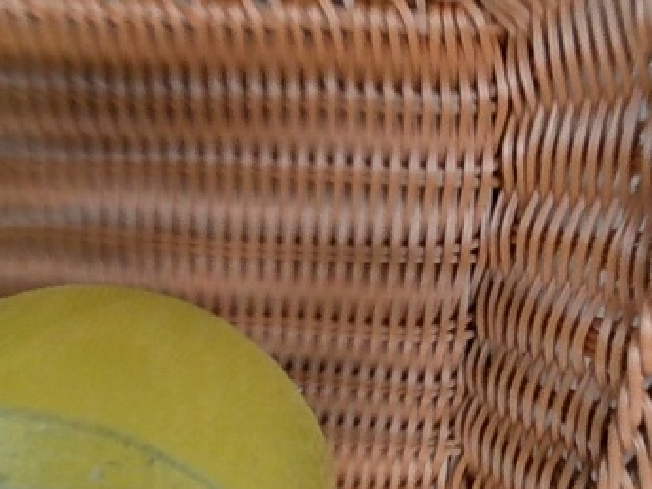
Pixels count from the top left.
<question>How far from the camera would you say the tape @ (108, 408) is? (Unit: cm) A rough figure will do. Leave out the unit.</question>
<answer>11</answer>
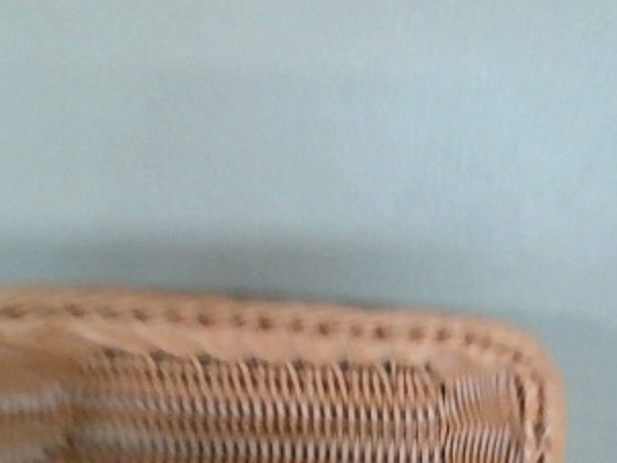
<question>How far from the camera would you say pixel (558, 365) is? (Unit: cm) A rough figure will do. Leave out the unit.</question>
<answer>35</answer>
